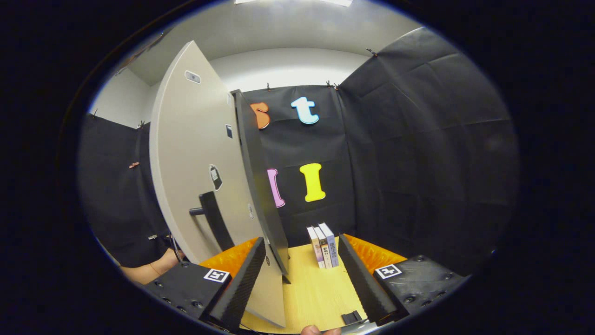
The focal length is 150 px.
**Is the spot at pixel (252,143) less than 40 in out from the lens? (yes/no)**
Yes.

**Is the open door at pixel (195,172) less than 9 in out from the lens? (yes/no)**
Yes.

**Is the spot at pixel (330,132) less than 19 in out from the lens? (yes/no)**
No.

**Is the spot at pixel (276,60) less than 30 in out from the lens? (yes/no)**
No.

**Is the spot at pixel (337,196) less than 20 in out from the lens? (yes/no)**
No.

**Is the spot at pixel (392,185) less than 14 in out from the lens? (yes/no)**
No.

